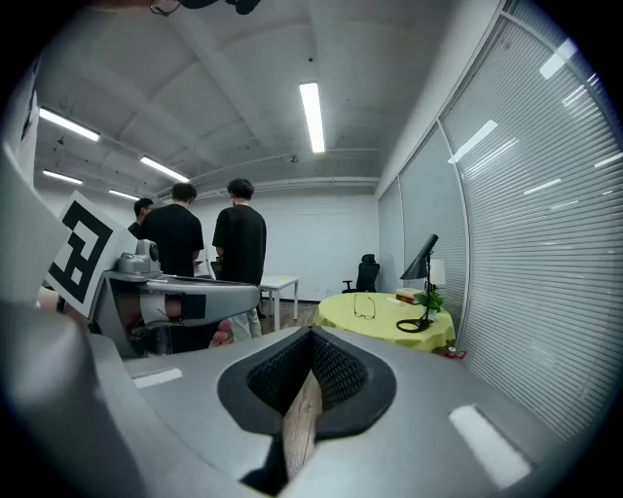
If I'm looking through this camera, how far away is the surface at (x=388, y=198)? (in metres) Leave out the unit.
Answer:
2.48
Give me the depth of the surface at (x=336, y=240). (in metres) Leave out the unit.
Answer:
3.41
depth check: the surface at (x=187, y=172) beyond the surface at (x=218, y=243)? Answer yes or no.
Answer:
Yes
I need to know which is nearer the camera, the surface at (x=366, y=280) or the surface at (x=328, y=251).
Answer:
surface at (x=366, y=280)
